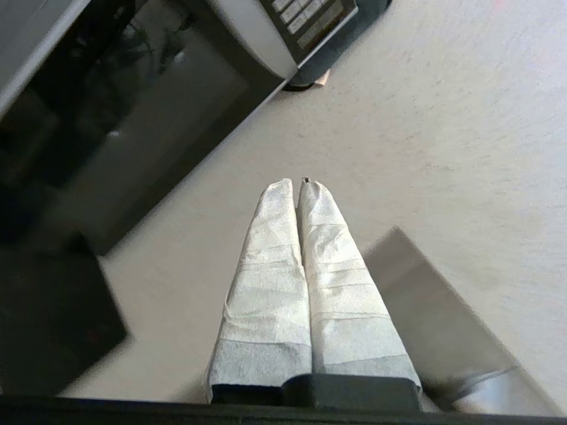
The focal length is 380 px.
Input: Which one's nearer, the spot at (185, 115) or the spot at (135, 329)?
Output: The spot at (185, 115)
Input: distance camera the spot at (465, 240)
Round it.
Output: 40 centimeters
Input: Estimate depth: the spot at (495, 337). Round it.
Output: 38 centimeters
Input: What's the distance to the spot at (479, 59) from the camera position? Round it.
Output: 44 centimeters
